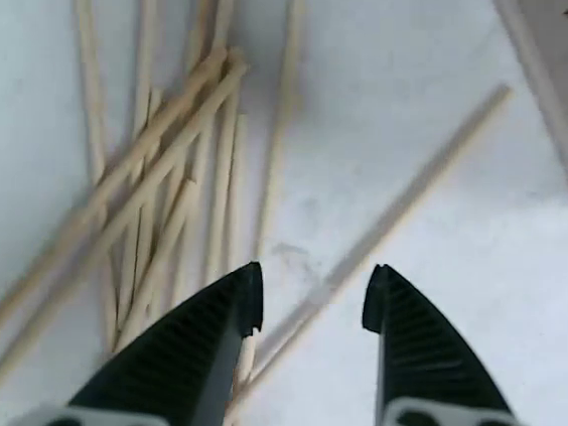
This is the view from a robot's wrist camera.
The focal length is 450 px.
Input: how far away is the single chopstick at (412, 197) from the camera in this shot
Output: 19 centimetres.
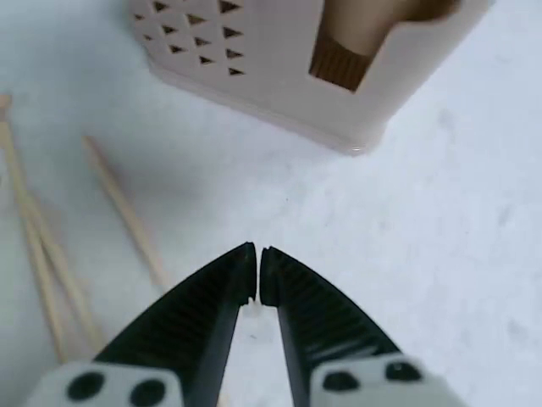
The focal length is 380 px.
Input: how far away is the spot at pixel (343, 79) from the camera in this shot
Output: 17 centimetres.
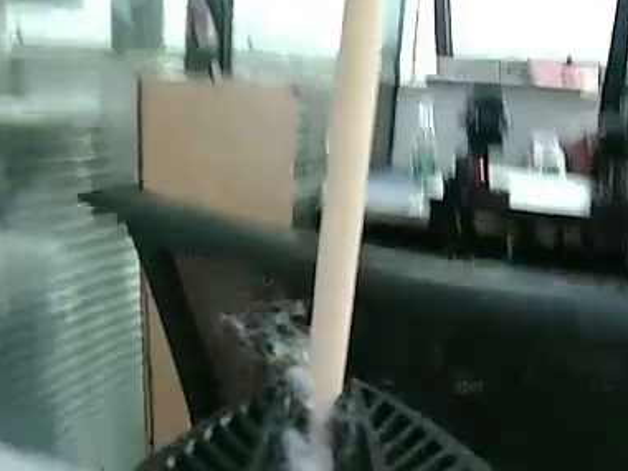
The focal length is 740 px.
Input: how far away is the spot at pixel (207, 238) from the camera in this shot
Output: 49 centimetres.
